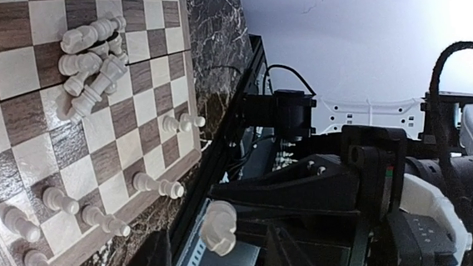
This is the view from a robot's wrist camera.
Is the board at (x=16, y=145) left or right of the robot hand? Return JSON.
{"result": "left"}
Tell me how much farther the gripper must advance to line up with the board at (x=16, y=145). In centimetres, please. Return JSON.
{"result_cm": 6}
